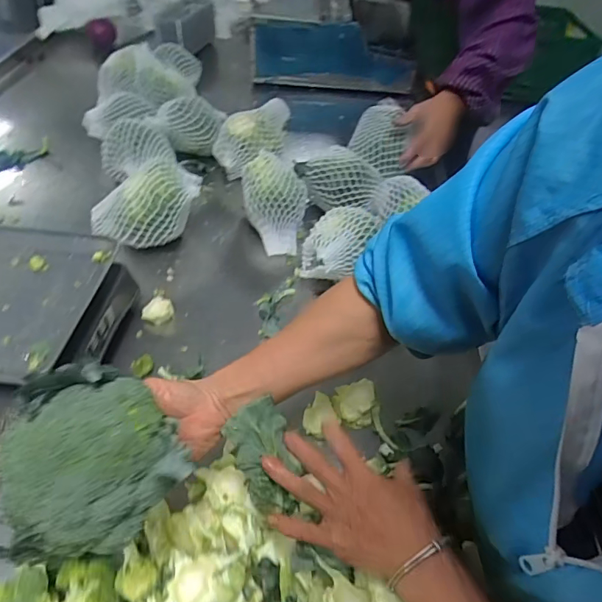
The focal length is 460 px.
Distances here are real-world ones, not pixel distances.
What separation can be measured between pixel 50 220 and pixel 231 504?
64.4 centimetres

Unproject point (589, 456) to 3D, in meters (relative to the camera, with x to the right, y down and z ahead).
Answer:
(0.142, 0.077, 0.226)

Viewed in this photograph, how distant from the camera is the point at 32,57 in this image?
1.169m

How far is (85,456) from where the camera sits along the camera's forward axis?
0.276 meters

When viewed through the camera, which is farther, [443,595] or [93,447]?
[443,595]

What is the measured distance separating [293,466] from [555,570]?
0.239 metres

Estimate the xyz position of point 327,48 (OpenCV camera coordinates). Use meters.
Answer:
(0.066, -0.640, 1.163)

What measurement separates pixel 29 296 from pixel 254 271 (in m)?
0.333

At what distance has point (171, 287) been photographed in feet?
2.352

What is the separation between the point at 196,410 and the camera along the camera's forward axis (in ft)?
1.353

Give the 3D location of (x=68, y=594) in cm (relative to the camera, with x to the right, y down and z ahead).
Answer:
(-20.9, 26.4, 41.3)

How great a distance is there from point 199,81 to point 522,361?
1.115m

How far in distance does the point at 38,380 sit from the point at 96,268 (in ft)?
1.124

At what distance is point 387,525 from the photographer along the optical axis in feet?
1.227

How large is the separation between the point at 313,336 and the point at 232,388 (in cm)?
8.8

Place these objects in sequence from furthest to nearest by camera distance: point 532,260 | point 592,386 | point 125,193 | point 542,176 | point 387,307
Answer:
point 125,193
point 387,307
point 532,260
point 542,176
point 592,386

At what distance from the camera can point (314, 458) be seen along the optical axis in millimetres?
430

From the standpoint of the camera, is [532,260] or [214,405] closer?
[532,260]

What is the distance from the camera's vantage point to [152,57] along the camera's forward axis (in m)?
1.061

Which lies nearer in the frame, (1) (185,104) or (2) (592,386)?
(2) (592,386)

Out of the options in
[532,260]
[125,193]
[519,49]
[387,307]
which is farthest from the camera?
[519,49]

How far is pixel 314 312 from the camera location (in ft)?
1.455

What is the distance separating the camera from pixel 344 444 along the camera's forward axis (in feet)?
1.492
